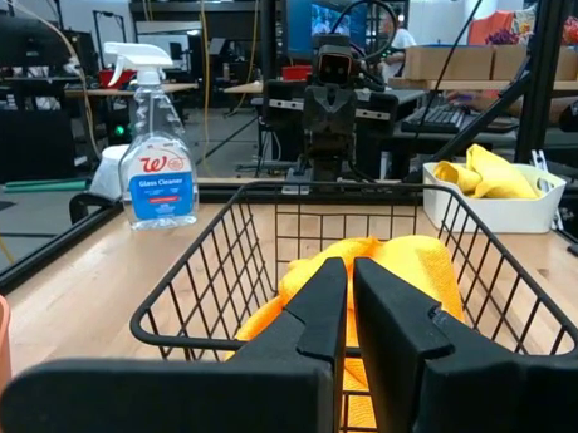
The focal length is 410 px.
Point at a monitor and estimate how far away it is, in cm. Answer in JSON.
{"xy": [27, 45], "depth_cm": 403.5}
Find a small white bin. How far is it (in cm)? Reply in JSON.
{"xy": [510, 215], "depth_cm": 61.5}
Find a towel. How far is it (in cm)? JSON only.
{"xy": [488, 177], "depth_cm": 61.4}
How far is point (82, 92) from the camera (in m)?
4.358
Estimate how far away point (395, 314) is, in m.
0.073
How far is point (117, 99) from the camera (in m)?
4.660
